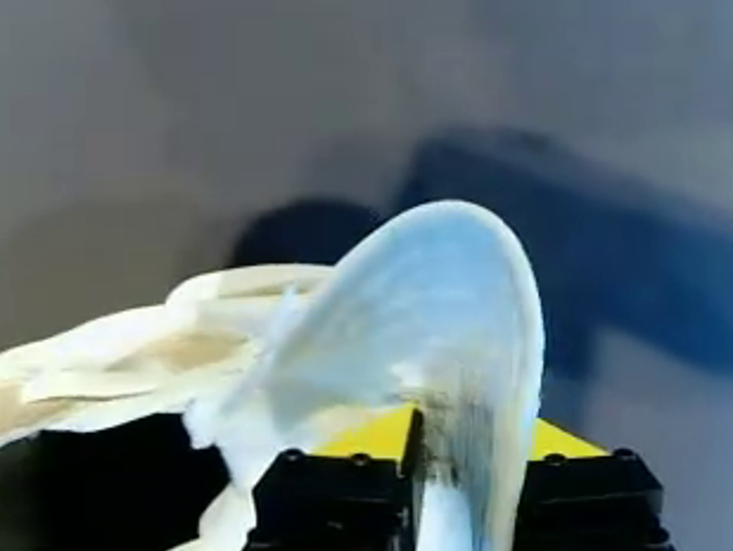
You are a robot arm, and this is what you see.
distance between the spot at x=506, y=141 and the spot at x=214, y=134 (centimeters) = 13.1
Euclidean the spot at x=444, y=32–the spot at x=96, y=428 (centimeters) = 22.5
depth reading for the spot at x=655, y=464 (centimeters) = 23.0
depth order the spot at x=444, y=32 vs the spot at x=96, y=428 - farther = spot at x=444, y=32
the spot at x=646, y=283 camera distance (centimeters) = 23.1
